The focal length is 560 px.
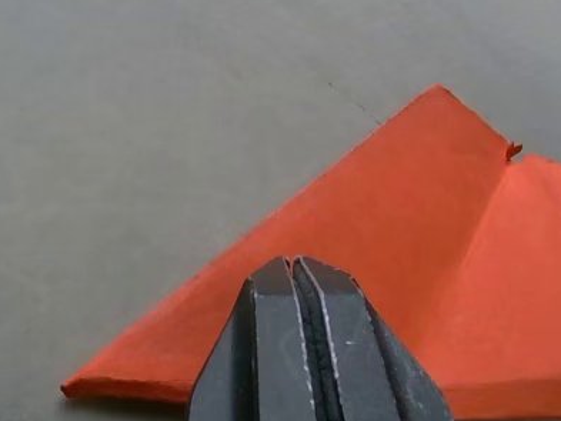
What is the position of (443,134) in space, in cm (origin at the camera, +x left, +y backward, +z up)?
(-4.6, -16.5, 2.2)

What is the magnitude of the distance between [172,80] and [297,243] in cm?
4.8

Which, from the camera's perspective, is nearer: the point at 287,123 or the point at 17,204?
the point at 17,204

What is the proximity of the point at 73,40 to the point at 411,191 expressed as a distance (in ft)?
0.286

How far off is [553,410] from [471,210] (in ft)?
0.179

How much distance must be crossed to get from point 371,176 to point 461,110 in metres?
0.056

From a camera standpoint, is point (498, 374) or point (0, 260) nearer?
point (0, 260)

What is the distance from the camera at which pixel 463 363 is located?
0.114m

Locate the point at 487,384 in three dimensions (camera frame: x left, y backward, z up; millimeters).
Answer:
(-41, -111, -34)

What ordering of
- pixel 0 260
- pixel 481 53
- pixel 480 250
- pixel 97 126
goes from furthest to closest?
pixel 481 53 > pixel 480 250 > pixel 97 126 > pixel 0 260

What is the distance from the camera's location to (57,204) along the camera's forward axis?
0.100 meters

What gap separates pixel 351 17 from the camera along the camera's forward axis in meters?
0.184

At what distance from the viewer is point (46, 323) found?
3.45 inches

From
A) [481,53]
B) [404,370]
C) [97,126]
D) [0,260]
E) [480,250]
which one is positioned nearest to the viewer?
[404,370]

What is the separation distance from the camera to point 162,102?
0.409 feet

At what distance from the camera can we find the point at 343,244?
124 mm

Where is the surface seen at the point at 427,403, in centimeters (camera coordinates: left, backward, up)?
(-1.7, -6.5, -2.2)

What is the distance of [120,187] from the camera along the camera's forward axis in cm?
10.8

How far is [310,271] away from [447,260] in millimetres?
57

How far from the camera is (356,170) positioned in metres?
0.143

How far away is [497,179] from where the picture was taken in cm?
16.3

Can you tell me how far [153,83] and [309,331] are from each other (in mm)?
77

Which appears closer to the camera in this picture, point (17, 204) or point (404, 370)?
point (404, 370)
